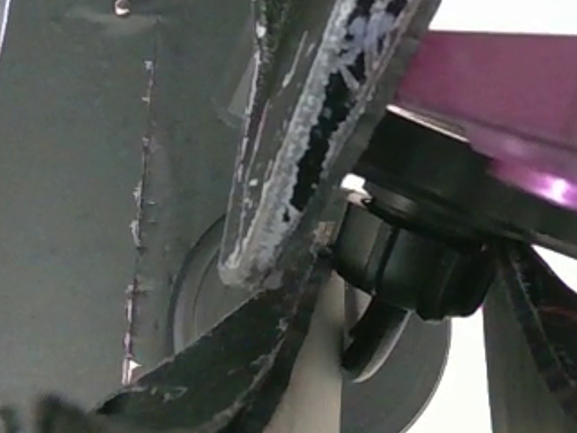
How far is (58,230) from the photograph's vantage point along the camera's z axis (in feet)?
1.12

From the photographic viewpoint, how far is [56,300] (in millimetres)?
335

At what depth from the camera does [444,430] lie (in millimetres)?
318

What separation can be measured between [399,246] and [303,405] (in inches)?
2.16

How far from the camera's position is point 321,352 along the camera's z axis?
9.0 centimetres

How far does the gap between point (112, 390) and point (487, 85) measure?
0.907 feet

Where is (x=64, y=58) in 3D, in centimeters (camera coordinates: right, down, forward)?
(-9.6, -7.0, 35.6)

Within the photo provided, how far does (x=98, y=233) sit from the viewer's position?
0.34 m

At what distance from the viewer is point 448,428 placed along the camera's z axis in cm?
31.8

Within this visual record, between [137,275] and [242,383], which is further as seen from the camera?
[137,275]

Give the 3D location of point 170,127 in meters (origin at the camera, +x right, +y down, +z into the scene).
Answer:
(-0.049, -0.039, 0.347)

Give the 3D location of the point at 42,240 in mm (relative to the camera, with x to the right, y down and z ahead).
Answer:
(-98, 9, 340)

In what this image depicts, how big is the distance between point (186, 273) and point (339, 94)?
0.26 m

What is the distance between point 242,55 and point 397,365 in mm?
150

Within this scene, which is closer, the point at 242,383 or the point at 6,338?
the point at 242,383

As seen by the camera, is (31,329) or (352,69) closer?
(352,69)

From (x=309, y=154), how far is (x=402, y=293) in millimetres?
45

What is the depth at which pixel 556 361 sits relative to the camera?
0.08 m

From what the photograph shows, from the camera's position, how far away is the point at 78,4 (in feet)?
1.18

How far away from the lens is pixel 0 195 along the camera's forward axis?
345mm
